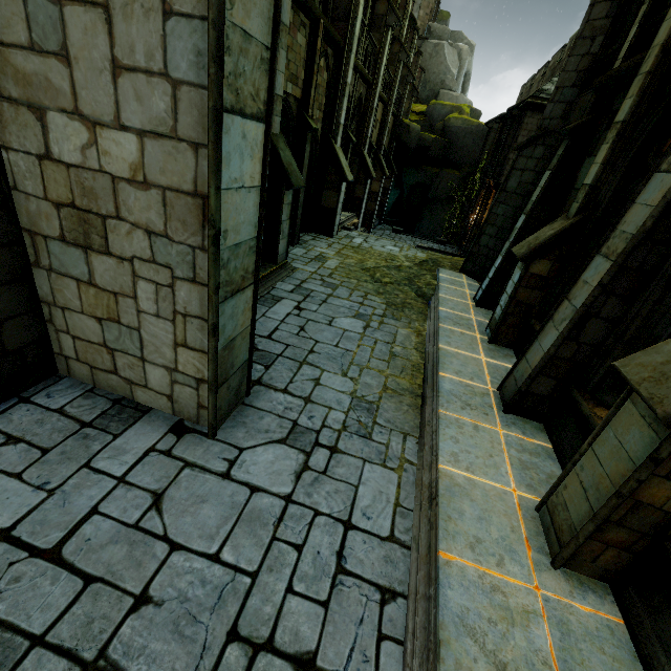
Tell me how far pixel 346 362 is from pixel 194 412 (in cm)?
297

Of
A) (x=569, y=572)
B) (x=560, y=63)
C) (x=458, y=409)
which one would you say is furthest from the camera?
(x=560, y=63)

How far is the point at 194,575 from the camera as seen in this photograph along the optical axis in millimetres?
3008

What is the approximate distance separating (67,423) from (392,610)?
421 centimetres

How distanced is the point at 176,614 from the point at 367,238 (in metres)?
15.4

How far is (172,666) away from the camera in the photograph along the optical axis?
2.48 metres

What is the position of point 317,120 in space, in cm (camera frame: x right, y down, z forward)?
(-67, -786, 1224)

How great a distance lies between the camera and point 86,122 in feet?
10.1

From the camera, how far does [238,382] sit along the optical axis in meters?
4.66

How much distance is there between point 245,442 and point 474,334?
591cm

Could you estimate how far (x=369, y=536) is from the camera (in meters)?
3.61

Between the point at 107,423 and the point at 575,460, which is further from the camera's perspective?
the point at 107,423

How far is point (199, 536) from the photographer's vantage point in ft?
10.8

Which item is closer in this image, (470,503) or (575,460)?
(575,460)

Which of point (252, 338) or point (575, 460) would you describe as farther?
point (252, 338)

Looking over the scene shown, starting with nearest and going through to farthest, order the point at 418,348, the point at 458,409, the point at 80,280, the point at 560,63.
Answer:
the point at 80,280 → the point at 458,409 → the point at 418,348 → the point at 560,63

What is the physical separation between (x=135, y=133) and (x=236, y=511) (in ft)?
12.4

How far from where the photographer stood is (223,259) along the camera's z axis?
337cm

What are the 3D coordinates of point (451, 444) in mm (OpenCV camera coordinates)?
(1602, 1501, 4641)

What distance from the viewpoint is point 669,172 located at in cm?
394

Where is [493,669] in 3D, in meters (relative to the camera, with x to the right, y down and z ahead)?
(1.22, 2.58, 2.59)

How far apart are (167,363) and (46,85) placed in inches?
113

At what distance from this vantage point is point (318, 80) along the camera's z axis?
11.4 meters
